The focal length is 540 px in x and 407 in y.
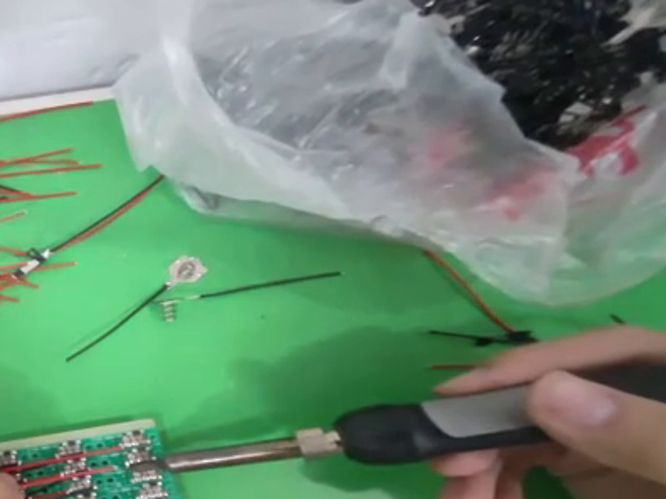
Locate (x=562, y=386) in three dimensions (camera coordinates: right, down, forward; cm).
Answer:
(5.1, 4.5, 16.5)

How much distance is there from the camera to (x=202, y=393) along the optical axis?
196 mm

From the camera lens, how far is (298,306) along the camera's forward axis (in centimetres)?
23.1

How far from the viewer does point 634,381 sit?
0.18m

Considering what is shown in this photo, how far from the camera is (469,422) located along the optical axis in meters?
0.17

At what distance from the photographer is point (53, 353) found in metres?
0.18

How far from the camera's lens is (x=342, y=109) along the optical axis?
208 millimetres

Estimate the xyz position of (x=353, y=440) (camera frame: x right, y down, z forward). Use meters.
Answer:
(0.010, 0.071, 0.167)

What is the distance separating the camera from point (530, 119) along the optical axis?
0.28 metres

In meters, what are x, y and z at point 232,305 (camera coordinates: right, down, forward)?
(-0.032, 0.025, 0.220)

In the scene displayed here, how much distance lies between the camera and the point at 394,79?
21.1cm

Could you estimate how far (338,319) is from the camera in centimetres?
23.4

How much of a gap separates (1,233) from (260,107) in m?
0.10
